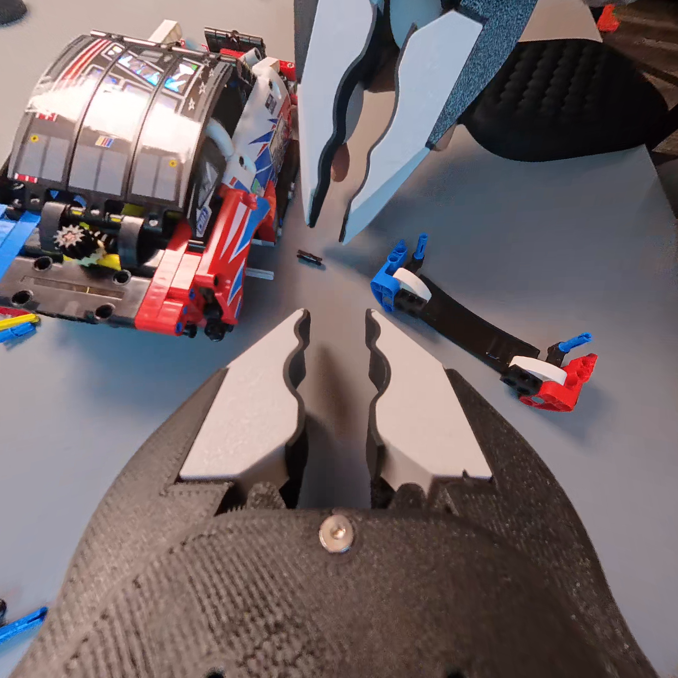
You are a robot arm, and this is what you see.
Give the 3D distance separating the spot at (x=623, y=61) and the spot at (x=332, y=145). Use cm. About 32.9 centimetres.
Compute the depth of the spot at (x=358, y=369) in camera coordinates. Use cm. About 16.3 centimetres.
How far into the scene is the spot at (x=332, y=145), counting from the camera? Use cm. About 14.5 centimetres.
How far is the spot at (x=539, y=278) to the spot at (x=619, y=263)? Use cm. About 6.7 centimetres.
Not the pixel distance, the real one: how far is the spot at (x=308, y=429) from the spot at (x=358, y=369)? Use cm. About 4.3 centimetres.
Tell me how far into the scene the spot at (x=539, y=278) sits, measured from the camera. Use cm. About 19.6 centimetres.
